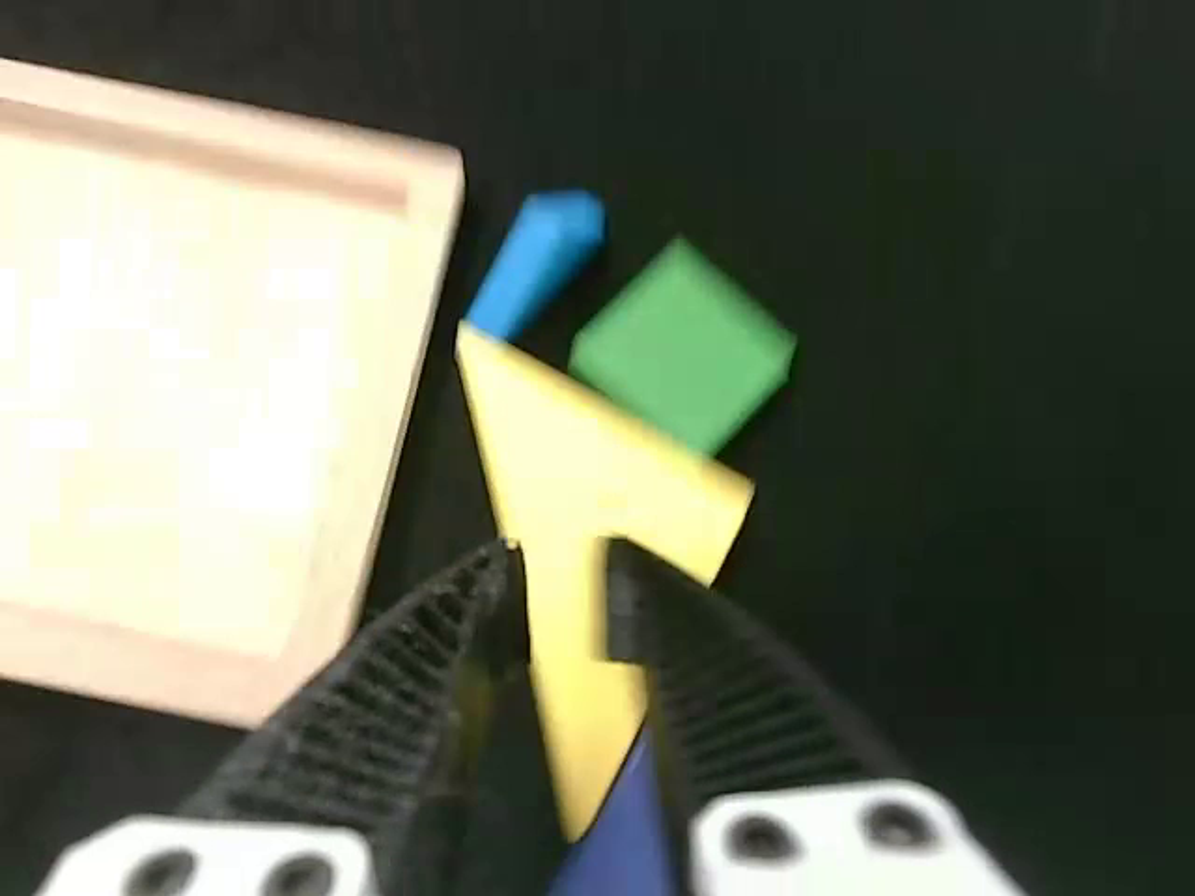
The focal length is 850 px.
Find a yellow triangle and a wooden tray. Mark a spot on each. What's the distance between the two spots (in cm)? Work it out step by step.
Yellow triangle: pixel (579, 475), depth: about 17.3 cm
Wooden tray: pixel (221, 269), depth: about 17.6 cm
Difference across the image: about 8.5 cm
Depth difference = 17.6 - 17.3 = 0.3 cm
Distance = sqrt(difference across the image^2 + depth difference^2) = sqrt(8.5^2 + 0.3^2) = 8.5 cm
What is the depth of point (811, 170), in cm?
21.2
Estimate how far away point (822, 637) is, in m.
0.173
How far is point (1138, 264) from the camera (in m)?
0.219
